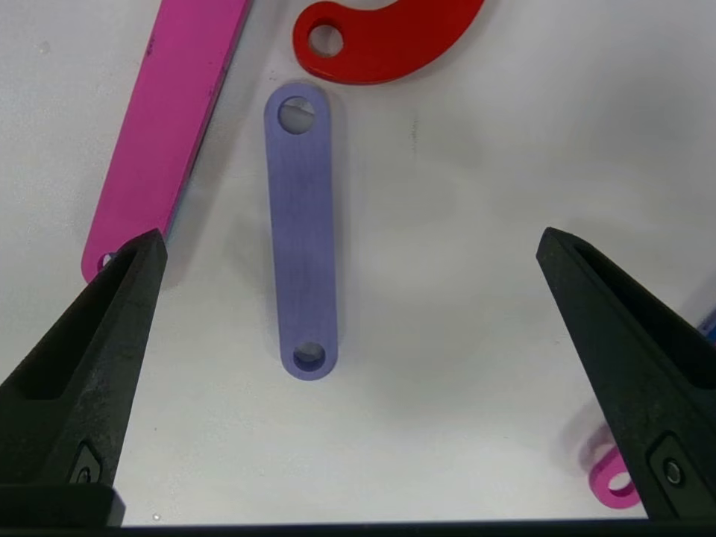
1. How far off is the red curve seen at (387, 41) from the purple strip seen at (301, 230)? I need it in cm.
5.7 cm
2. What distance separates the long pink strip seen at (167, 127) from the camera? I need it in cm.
12.5 cm
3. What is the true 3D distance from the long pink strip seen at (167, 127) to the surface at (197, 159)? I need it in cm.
1.4 cm
